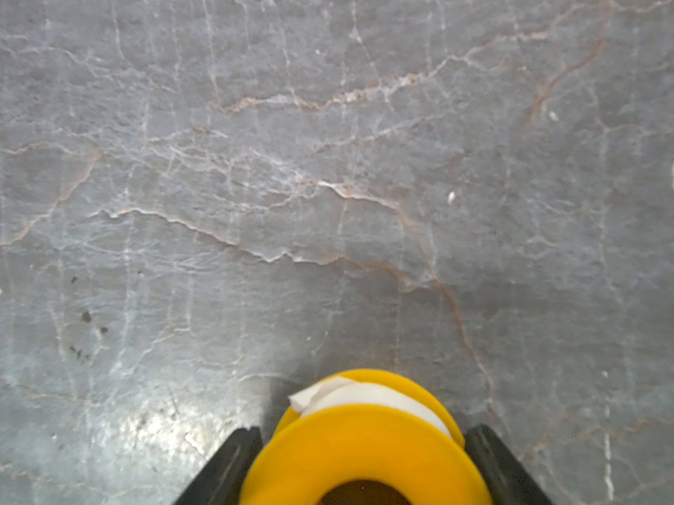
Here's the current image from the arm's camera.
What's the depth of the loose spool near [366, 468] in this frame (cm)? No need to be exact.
8
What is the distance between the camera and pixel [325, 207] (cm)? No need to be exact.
10
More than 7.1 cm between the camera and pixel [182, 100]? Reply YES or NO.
YES.
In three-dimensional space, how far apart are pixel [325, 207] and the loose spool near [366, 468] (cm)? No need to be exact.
6
